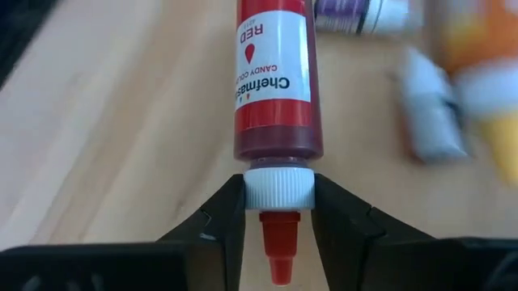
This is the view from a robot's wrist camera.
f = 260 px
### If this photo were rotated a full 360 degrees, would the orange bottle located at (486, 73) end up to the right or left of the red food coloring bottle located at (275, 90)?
right

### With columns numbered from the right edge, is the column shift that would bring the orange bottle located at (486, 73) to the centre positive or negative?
positive

